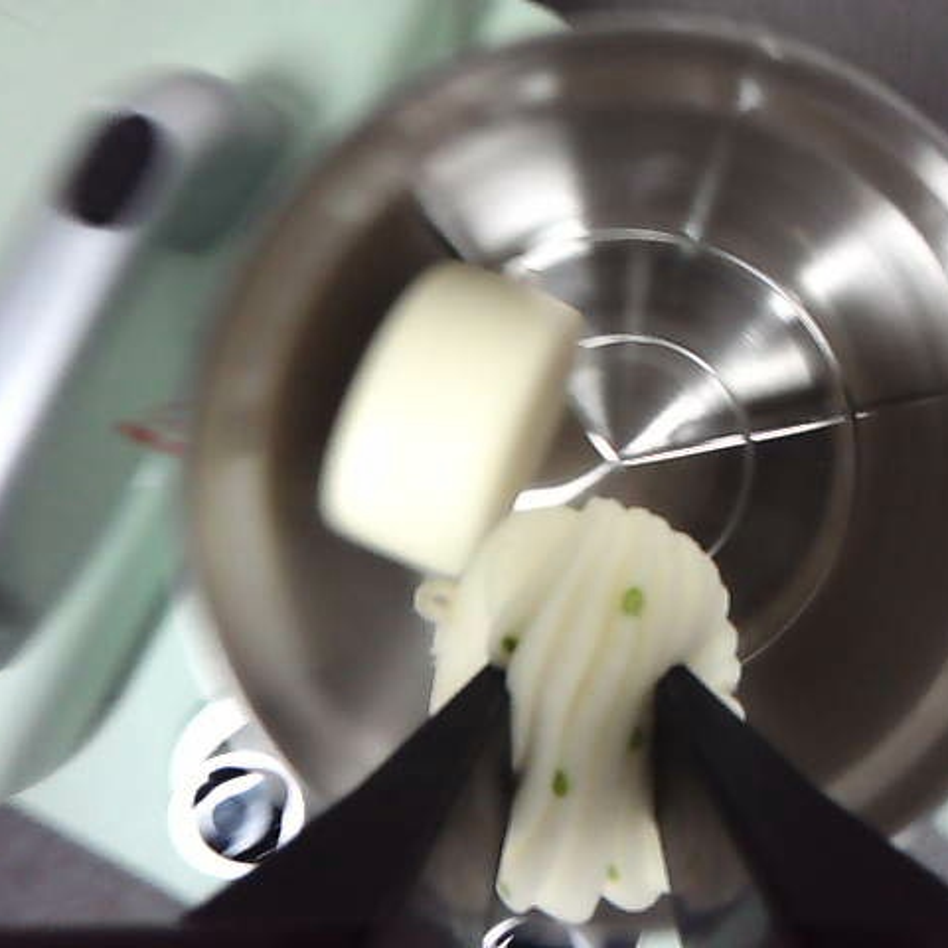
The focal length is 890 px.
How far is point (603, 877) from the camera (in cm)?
11.2
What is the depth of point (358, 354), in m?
0.171
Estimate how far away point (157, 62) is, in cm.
20.6
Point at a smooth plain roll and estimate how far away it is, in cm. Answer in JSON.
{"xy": [451, 409], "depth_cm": 17.1}
